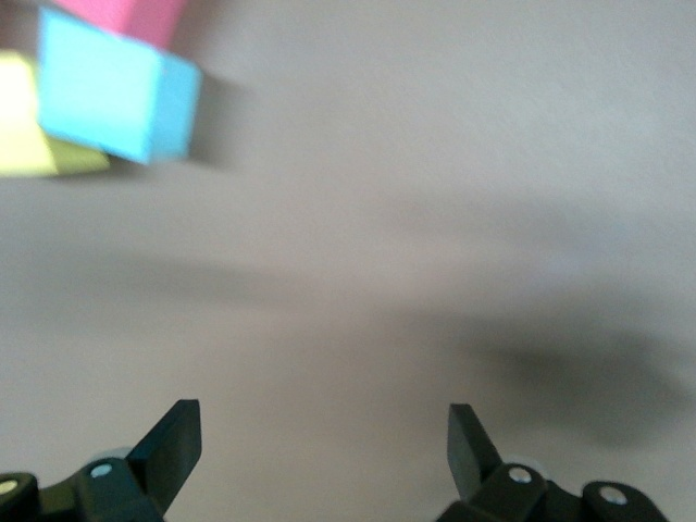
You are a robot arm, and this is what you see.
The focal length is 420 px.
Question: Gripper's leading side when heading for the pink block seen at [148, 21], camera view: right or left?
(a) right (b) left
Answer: b

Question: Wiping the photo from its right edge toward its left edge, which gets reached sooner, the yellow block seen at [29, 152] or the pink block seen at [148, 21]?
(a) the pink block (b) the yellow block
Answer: a

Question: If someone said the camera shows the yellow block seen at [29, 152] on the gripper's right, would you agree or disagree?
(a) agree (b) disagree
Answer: b

